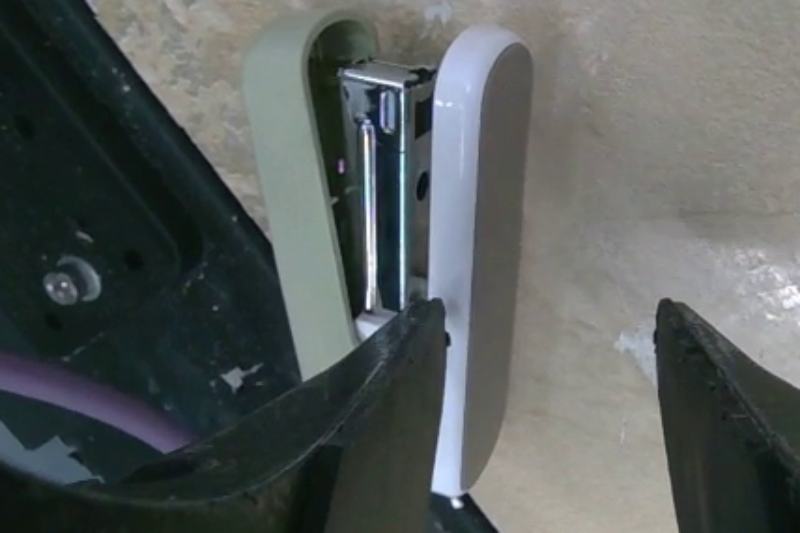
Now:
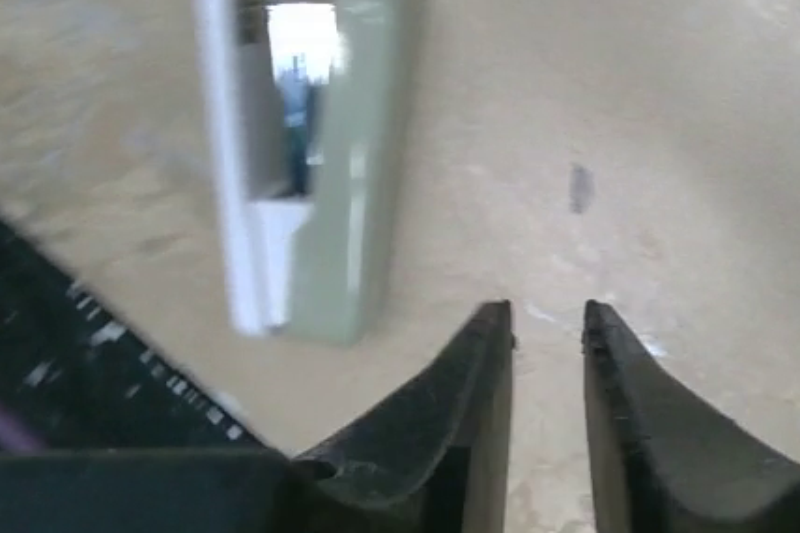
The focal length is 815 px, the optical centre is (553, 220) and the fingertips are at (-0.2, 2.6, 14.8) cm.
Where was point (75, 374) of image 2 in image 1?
[275, 385]
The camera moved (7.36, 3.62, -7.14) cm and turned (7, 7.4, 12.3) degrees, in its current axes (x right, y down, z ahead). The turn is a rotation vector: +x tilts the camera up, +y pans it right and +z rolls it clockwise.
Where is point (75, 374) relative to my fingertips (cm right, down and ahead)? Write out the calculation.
In image 1: (275, 385)
Lens distortion: small
Corrected for the turn = (275, 385) rotated by (-7, -7.4, -12.3) degrees = (196, 577)
Parallax in y = 577 - 374 = 203 px
Pixels from centre = 577 - 220 = 357 px
Depth = (focal length * move down - pixels from centre * move ahead) / parallax = (815 * 3.62 - 357 * (-7.14)) / 203 = (2950.3 - (-2548.98)) / 203 = 5499.28 / 203 = 27.1 cm
Right of the camera ≈ -16.1 cm
Down from the camera ≈ 5.2 cm
Offset = (right, down, depth) - fingertips = (-16.1, 5.2, 27.1) - (-0.2, 2.6, 14.8) = (-15.9, 2.6, 12.3) cm
Would the fingertips close on that exact spot? no
